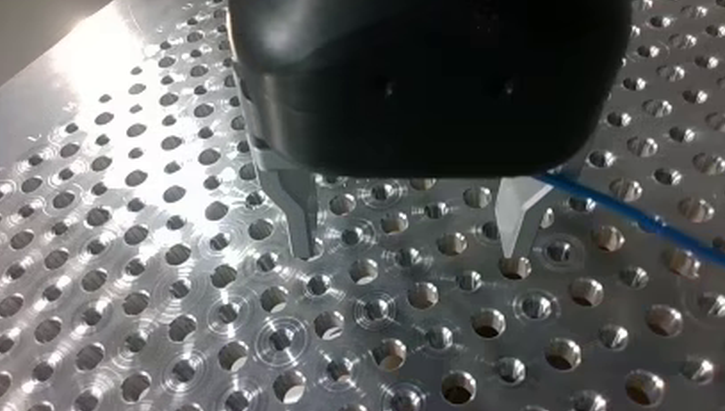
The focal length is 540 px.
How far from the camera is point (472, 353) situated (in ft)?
0.471

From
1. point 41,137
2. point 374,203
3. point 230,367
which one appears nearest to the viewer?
point 230,367

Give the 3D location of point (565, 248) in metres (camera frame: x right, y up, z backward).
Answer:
(0.060, -0.013, -0.160)

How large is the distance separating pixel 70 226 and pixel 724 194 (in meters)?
0.217

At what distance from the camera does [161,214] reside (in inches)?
7.67

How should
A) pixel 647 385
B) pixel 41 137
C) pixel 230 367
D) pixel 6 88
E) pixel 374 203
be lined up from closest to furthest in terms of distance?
pixel 647 385
pixel 230 367
pixel 374 203
pixel 41 137
pixel 6 88

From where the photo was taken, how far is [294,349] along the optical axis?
153mm

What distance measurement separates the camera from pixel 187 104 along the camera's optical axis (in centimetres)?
23.1

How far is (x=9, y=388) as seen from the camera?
16.0 cm

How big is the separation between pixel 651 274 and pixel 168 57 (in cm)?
21.9

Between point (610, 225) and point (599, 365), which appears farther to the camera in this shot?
point (610, 225)

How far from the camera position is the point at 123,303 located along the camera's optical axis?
0.173 metres

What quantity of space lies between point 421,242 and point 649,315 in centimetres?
6.6

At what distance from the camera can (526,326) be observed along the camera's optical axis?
14.6 cm

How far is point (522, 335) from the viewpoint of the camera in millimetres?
144

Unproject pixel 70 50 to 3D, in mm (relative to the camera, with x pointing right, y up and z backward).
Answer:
(-145, 77, -273)

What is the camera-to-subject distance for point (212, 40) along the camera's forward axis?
0.259m

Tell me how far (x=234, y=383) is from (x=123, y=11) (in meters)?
0.225

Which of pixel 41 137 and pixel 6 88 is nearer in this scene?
pixel 41 137

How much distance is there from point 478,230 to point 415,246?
0.066 feet

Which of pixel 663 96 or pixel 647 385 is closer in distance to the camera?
pixel 647 385

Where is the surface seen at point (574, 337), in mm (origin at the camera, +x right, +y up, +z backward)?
(56, -35, -142)

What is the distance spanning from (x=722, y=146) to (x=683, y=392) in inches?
3.37
